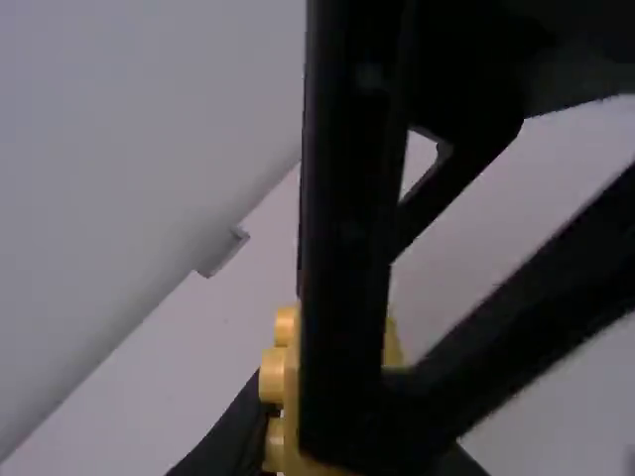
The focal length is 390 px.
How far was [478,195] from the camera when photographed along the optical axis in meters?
0.359

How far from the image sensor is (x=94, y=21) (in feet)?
1.023

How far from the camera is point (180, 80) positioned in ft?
1.230

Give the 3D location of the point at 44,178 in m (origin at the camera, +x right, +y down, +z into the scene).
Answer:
(-0.235, -0.053, 0.320)

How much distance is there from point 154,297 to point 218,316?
0.357 ft

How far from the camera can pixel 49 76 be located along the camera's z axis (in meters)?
0.302

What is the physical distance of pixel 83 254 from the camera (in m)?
0.362

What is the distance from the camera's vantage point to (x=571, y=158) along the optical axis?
35.1 cm

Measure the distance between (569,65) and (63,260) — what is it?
402 millimetres

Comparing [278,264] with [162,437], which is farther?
[278,264]

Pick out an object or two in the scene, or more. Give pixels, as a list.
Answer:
- yellow block (283, 398)

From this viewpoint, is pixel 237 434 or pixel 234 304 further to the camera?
pixel 234 304

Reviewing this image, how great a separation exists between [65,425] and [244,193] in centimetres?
29.2

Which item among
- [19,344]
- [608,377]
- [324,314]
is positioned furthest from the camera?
[19,344]

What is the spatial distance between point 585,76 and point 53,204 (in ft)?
1.261

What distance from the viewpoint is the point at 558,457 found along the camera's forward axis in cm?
21.9

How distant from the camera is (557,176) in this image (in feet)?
1.127

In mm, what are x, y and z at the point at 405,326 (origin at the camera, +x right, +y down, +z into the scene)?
(61, 66, 300)
